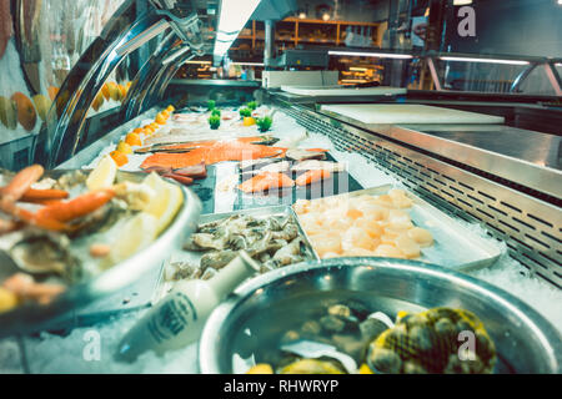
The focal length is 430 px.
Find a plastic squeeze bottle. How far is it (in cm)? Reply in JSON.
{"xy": [184, 311], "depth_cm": 46.9}
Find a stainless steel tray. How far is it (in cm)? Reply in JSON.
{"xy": [445, 235], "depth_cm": 72.0}
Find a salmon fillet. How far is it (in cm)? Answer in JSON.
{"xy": [214, 153], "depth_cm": 130.7}
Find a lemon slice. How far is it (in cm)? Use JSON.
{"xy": [164, 201], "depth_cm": 39.6}
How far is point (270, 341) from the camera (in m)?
0.479
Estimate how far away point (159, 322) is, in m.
0.465
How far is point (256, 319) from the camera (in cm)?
48.6
